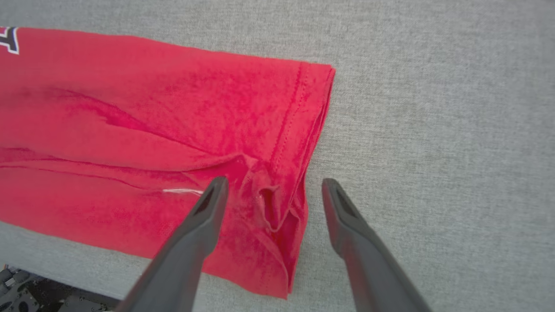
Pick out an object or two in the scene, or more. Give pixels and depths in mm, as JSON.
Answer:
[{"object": "hem", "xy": [317, 109], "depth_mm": 136}]

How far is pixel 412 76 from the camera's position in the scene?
14.1cm

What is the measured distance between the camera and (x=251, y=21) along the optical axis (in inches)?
5.96

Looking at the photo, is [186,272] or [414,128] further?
[414,128]

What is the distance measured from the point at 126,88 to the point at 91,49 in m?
0.042

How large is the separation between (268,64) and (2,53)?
0.673 feet

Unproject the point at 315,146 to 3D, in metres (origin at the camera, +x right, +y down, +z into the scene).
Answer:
(0.022, -0.006, 0.141)

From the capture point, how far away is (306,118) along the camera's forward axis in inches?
5.33

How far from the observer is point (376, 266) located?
0.067 m

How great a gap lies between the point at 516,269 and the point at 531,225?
0.026 meters

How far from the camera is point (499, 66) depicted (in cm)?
13.9

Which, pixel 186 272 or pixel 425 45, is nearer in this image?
pixel 186 272

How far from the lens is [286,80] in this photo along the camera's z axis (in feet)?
0.451

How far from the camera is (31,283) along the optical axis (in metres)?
0.175

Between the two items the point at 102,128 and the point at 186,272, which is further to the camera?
the point at 102,128

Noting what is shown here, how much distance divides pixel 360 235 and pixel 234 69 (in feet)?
0.364

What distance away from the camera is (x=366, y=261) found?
0.070m

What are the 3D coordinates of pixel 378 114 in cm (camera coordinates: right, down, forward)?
(5.9, -2.4, 14.2)
